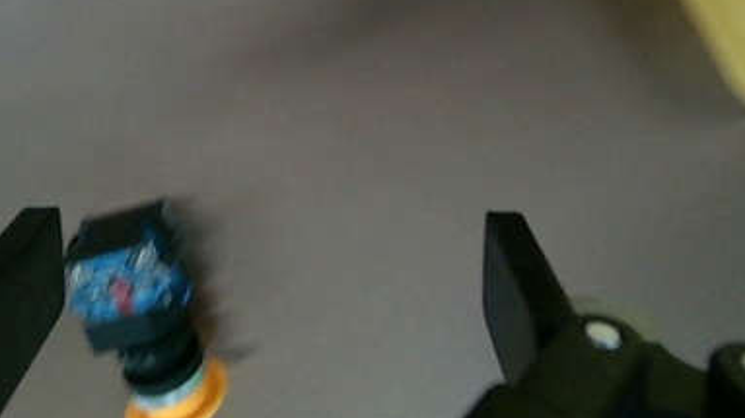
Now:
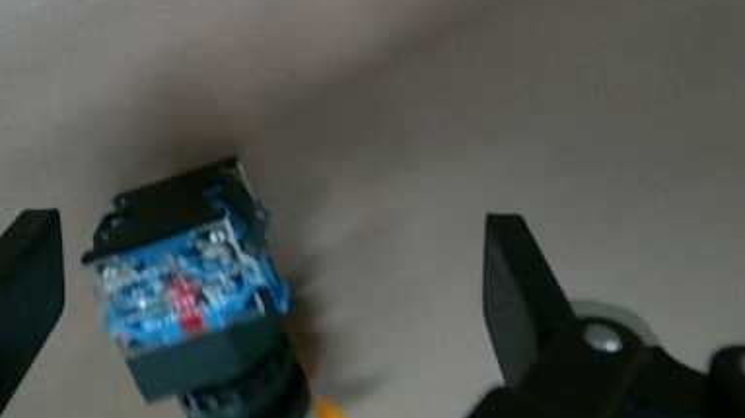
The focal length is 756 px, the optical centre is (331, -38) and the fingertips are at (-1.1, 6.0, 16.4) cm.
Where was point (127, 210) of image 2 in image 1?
[88, 233]
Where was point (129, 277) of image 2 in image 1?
[88, 275]
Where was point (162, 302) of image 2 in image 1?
[107, 293]
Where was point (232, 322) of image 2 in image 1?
[149, 310]
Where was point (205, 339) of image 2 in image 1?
[132, 319]
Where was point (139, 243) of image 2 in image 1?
[95, 254]
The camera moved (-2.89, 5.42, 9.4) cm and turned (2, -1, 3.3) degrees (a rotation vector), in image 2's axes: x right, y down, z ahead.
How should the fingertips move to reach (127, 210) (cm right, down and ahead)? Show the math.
Match in image 1: (88, 233)
Lens distortion: small
Corrected for the turn = (88, 233) rotated by (-2, 1, -3.3) degrees = (116, 275)
Disparity in y = 275 - 210 = 65 px
Pixels from centre = 275 - (-38) = 313 px
Depth = (focal length · move down - pixels from centre · move ahead) / disparity = (756 · 5.42 - 313 · 9.4) / 65 = (4097.52 - 2942.2) / 65 = 1155.32 / 65 = 17.8 cm
Right of the camera = (x - centre x) · depth / focal length = (127 - 331) · 17.8 / 756 = -4.8 cm
Down from the camera = (y - centre y) · depth / focal length = (210 - (-38)) · 17.8 / 756 = 5.8 cm
Offset = (right, down, depth) - fingertips = (-4.8, 5.8, 17.8) - (-1.1, 6.0, 16.4) = (-3.7, -0.2, 1.4) cm
Between the fingers? maybe
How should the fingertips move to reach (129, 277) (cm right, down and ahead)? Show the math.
Match in image 1: (88, 275)
Lens distortion: too large to triangulate
Estimated depth ≈ 15.5 cm
Right of the camera = (x - centre x) · depth / focal length = (129 - 331) · 15.5 / 756 = -4.1 cm
Down from the camera = (y - centre y) · depth / focal length = (277 - (-38)) · 15.5 / 756 = 6.5 cm
Offset = (right, down, depth) - fingertips = (-4.1, 6.5, 15.5) - (-1.1, 6.0, 16.4) = (-3.0, 0.5, -0.9) cm
Between the fingers? maybe
